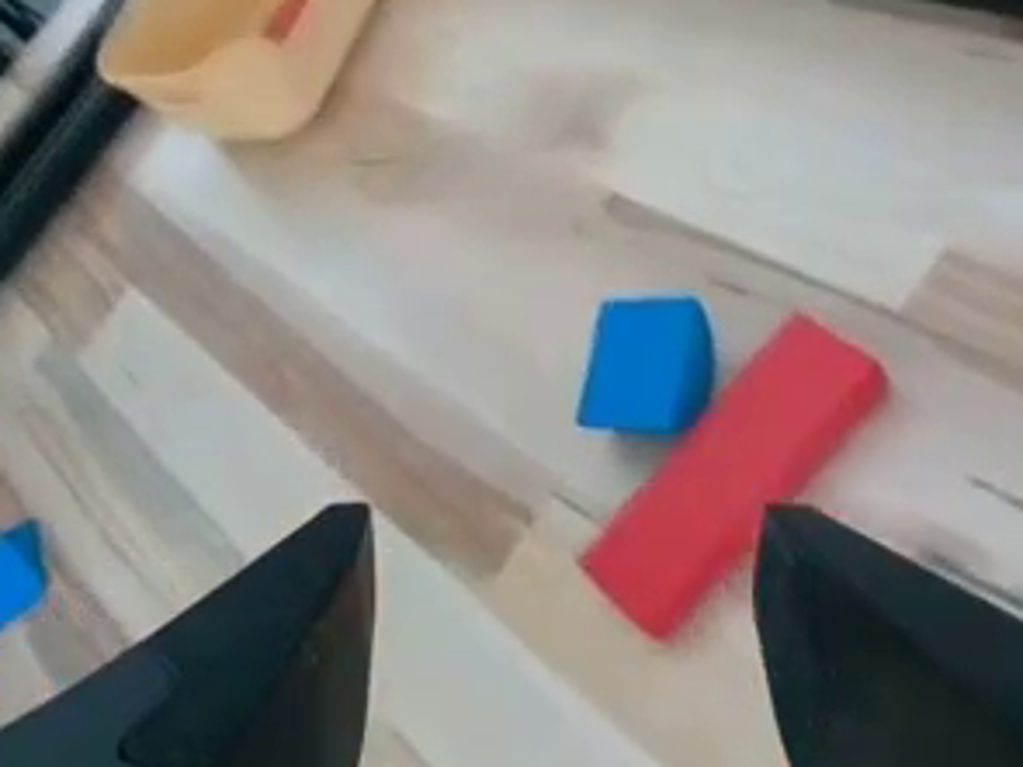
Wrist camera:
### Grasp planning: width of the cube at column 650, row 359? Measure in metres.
0.034 m.

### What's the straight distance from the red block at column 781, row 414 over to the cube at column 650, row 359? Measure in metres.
0.041 m.

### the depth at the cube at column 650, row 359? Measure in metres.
0.313 m.

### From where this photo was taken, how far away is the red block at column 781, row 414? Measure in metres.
0.289 m.

